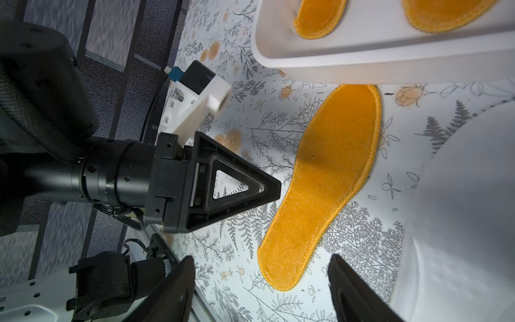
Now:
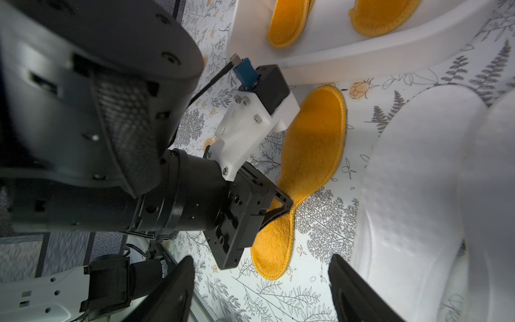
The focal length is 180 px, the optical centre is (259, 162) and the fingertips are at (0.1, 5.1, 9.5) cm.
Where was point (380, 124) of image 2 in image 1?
[435, 138]
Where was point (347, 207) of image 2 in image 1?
[387, 231]
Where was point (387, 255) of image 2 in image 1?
[439, 292]
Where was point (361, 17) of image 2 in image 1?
[418, 8]
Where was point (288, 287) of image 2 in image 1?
[310, 308]
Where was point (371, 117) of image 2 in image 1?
[424, 129]
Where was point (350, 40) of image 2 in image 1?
[401, 35]
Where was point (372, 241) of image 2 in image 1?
[420, 274]
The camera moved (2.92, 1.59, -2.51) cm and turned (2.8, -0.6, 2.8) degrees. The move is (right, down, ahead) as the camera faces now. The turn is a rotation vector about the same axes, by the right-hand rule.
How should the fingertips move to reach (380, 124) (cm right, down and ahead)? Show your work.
Same point in image 1: (435, 138)
Lens distortion: small
Without the rotation = (435, 138) rotated by (-2.8, 0.6, -2.8) degrees = (436, 138)
Parallax in x = 436 - 380 = 56 px
Pixels from centre = 436 - 259 = 177 px
Depth = (focal length · move right - pixels from centre · move ahead) / parallax = (180 · 2.92 - 177 · (-2.51)) / 56 = (525.6 - (-444.27)) / 56 = 969.87 / 56 = 17.3 cm
Right of the camera ≈ 11.6 cm
Down from the camera ≈ -3.4 cm
Offset = (right, down, depth) - fingertips = (11.6, -3.4, 17.3) - (0.1, 5.1, 9.5) = (11.5, -8.5, 7.8) cm
Between the fingers? no
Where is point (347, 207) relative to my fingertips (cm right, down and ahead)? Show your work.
Same point in image 1: (387, 231)
Lens distortion: small
Without the rotation = (387, 231) rotated by (-2.8, 0.6, -2.8) degrees = (396, 235)
Parallax in x = 396 - 347 = 49 px
Pixels from centre = 396 - 259 = 137 px
Depth = (focal length · move right - pixels from centre · move ahead) / parallax = (180 · 2.92 - 137 · (-2.51)) / 49 = (525.6 - (-343.87)) / 49 = 869.47 / 49 = 17.7 cm
Right of the camera ≈ 8.7 cm
Down from the camera ≈ 4.2 cm
Offset = (right, down, depth) - fingertips = (8.7, 4.2, 17.7) - (0.1, 5.1, 9.5) = (8.6, -0.9, 8.2) cm
Between the fingers? no
